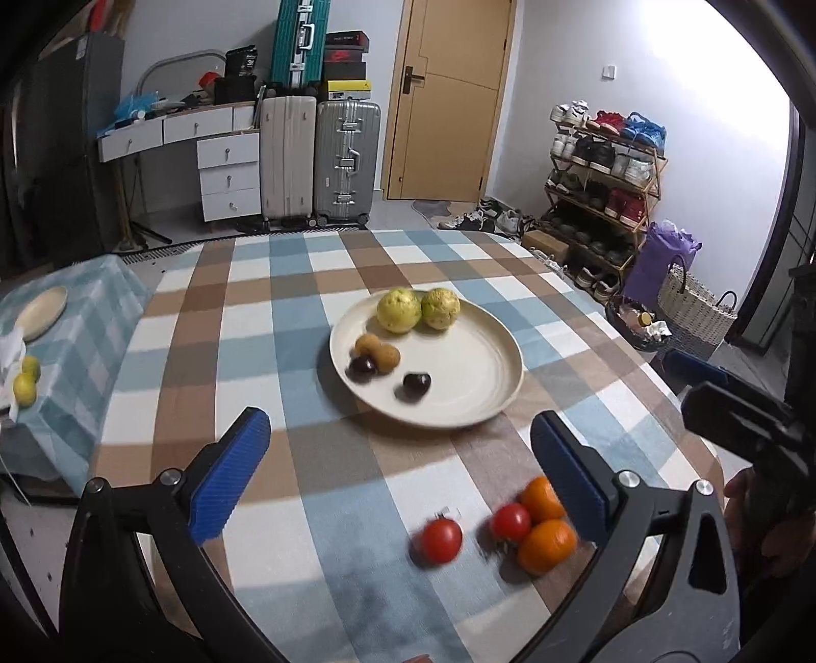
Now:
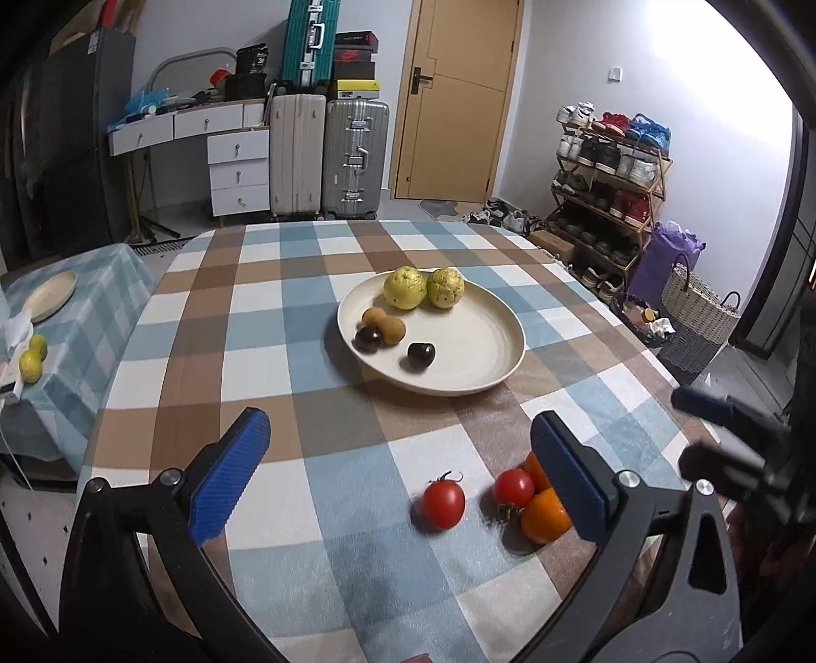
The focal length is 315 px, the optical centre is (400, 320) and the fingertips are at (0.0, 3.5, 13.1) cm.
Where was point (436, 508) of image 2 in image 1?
[434, 544]
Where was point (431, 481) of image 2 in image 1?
[429, 517]
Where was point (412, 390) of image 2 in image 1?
[407, 425]
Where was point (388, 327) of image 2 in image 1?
[382, 355]
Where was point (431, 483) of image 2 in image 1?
[429, 520]
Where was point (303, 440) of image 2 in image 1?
[299, 477]
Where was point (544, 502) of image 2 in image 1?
[540, 536]
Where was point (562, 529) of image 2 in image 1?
[558, 560]
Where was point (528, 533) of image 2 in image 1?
[525, 565]
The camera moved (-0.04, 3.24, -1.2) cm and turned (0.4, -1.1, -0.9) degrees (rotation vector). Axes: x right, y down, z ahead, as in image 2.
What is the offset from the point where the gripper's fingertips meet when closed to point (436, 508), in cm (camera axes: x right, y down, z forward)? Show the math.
Same point in image 1: (434, 544)
Lens distortion: too large to triangulate
Depth by eye ~ 19.7 cm
Right of the camera ~ 2.6 cm
Down from the camera ~ 13.6 cm
From the fingertips = (right, down, depth) - fingertips = (2.6, 13.6, 19.7) - (0.0, 3.5, 13.1) = (2.6, 10.1, 6.6) cm
Between the fingers? no
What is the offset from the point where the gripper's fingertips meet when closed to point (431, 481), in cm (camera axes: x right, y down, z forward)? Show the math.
Same point in image 1: (429, 517)
Lens distortion: too large to triangulate
Depth by eye ~ 23.9 cm
Right of the camera ~ 2.6 cm
Down from the camera ~ 13.5 cm
From the fingertips = (right, down, depth) - fingertips = (2.6, 13.5, 23.9) - (0.0, 3.5, 13.1) = (2.6, 10.0, 10.8) cm
Between the fingers? no
